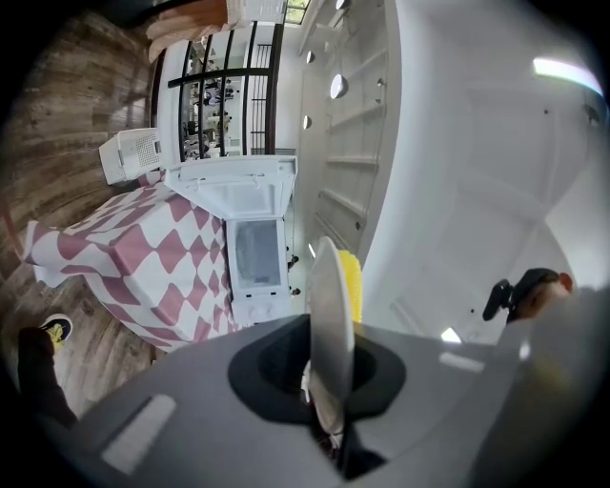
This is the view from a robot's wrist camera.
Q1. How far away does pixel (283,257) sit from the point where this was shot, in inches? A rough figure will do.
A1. 23 inches

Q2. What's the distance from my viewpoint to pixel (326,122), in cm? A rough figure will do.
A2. 417 centimetres

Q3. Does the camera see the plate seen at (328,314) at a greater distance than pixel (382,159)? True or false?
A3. false

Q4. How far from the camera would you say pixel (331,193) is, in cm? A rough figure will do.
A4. 514 centimetres

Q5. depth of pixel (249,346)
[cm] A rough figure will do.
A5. 6 centimetres

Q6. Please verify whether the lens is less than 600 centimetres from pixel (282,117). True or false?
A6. true

